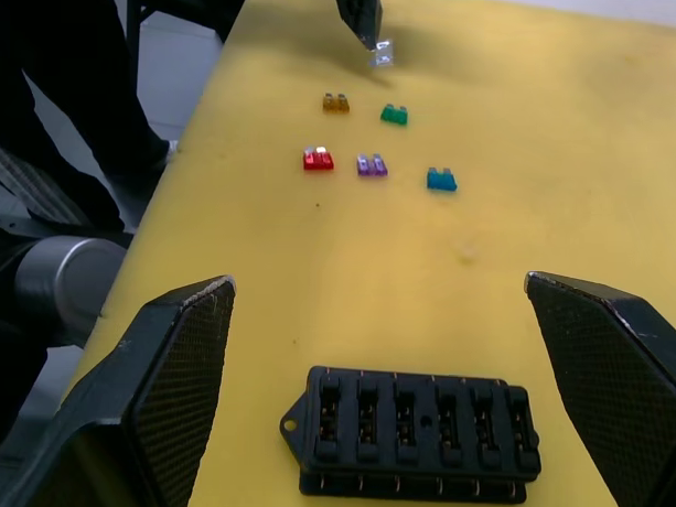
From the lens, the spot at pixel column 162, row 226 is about 23.8 centimetres away.
